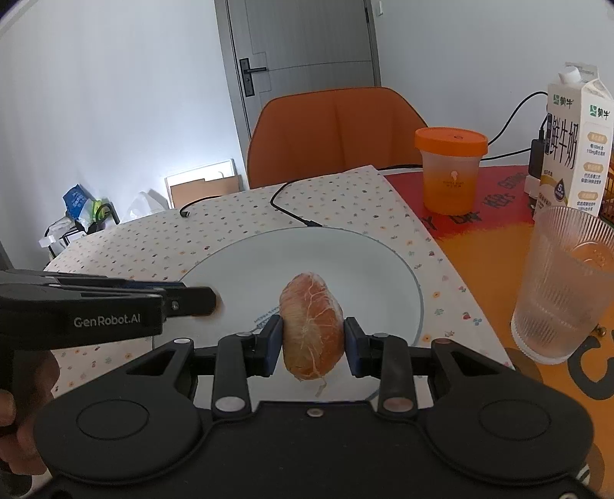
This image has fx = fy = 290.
Seen from the camera, the orange-lidded cup seen at (451,169) lies at a depth of 1 ft.
Seen from the camera, the point at (197,91) lies at a depth of 4 ft.
The point at (348,22) appears at a camera distance of 4 ft.
The estimated depth of the white plate seen at (307,253) from the camera is 1 ft.
